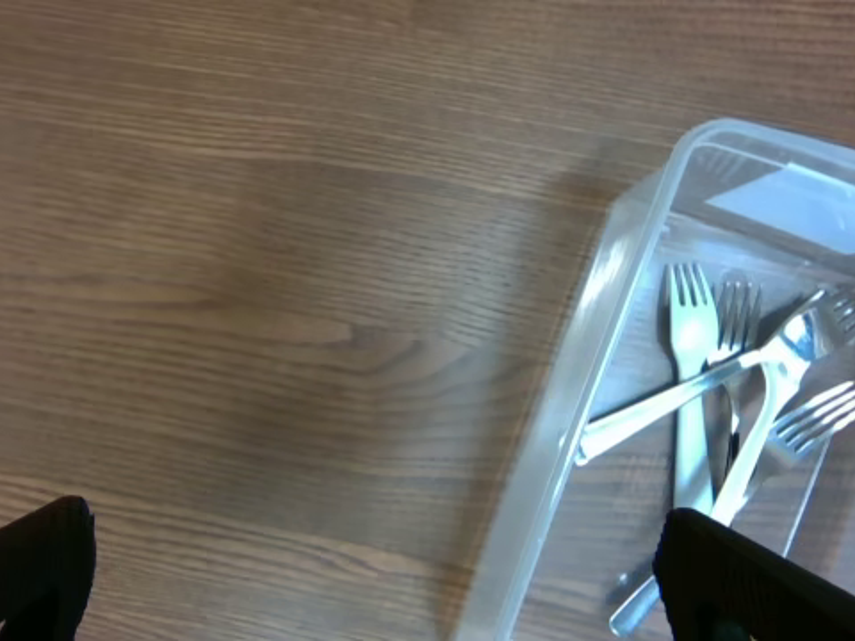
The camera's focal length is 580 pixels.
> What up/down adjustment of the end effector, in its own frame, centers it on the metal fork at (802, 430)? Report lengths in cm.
down 12.5 centimetres
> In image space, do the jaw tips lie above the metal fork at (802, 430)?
no
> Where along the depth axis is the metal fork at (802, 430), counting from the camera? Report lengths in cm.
32.4 centimetres
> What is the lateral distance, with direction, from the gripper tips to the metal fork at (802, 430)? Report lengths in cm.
right 23.8 centimetres
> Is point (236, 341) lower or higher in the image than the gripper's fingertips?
higher
